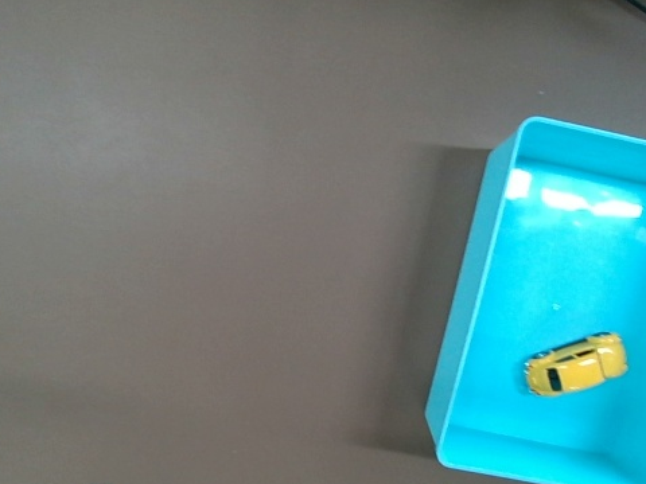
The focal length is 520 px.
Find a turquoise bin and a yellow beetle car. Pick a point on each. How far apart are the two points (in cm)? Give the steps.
Turquoise bin: at (603, 229), depth ≈ 55.4 cm
Yellow beetle car: at (579, 365), depth ≈ 54.1 cm
Difference across the image ≈ 14.8 cm
Depth difference = 55.4 − 54.1 = 1.3 cm
Straight-line distance = √(difference across the image² + depth difference²) = √(14.8² + 1.3²) = 14.9 cm
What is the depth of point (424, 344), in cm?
57.1
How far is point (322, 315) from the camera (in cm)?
56.7
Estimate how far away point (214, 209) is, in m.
0.552
